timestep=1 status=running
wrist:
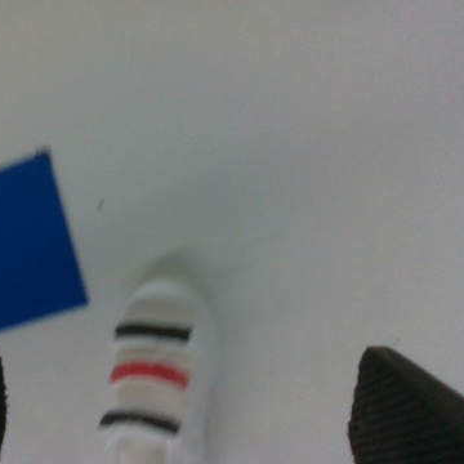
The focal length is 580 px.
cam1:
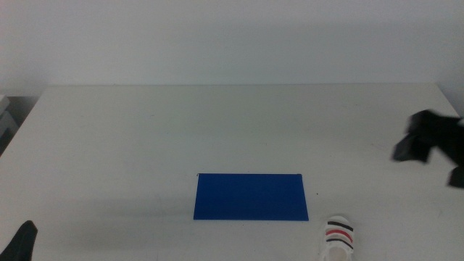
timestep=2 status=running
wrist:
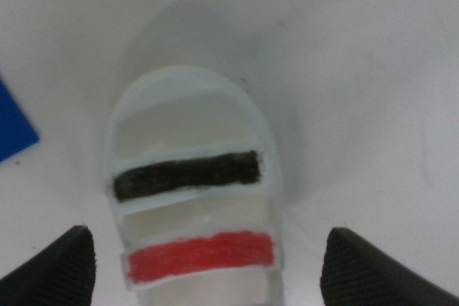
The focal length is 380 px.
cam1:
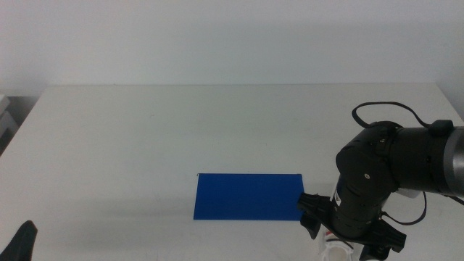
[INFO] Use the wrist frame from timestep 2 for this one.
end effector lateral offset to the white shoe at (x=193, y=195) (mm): left by 5
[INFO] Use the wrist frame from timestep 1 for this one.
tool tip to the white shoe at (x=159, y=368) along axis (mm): 136
